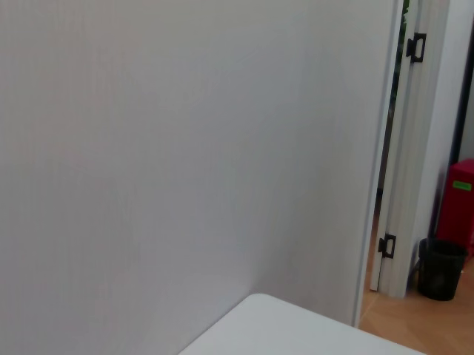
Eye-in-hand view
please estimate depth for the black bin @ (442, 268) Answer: Somewhere near 2254 millimetres.
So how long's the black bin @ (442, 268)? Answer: It's 319 millimetres long.
